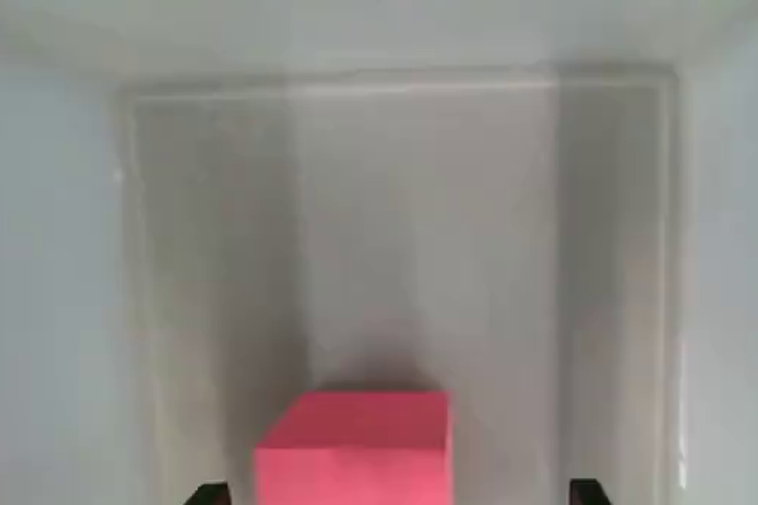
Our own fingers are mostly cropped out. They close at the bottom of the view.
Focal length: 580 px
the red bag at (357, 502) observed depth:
17.2 cm
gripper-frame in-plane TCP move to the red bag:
left by 1.5 cm and down by 1.2 cm
